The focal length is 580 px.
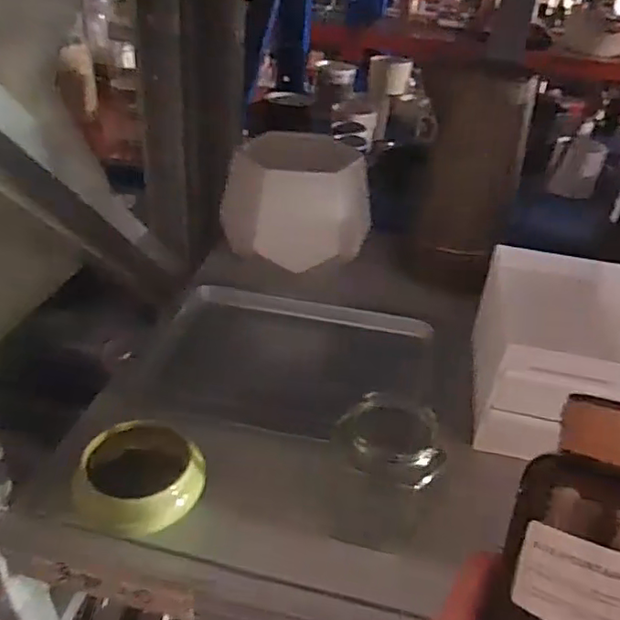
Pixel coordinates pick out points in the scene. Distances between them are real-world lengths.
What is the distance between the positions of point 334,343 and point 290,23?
88.7 cm

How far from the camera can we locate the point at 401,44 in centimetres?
224.6

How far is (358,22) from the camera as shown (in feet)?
7.08

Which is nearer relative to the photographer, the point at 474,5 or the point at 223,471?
the point at 223,471

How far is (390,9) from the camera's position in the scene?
221.2 cm

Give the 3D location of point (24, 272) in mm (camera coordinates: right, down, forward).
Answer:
(-345, -46, 697)

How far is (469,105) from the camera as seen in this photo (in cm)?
64.7

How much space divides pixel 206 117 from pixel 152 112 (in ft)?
0.31

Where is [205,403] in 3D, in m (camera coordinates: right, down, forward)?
(-0.110, 0.098, 0.604)

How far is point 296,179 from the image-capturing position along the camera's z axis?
0.67 meters

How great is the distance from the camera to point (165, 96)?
81.2 cm

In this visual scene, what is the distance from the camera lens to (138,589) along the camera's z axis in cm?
43.8

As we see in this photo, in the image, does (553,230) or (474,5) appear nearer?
(553,230)

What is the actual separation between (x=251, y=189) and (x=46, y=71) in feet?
1.06

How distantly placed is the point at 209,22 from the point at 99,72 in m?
0.50

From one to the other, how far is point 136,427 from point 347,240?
366 millimetres

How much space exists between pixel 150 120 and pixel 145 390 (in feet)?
1.45

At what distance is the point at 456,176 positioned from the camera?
2.271 feet

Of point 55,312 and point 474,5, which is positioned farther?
point 474,5

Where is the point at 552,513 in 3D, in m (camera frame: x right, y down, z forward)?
(0.119, 0.100, 0.284)

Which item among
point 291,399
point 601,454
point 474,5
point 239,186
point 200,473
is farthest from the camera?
point 474,5

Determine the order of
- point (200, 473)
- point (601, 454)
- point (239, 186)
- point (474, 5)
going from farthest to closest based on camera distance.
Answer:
point (474, 5) → point (239, 186) → point (200, 473) → point (601, 454)

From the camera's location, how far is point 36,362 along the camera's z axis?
3.832 feet
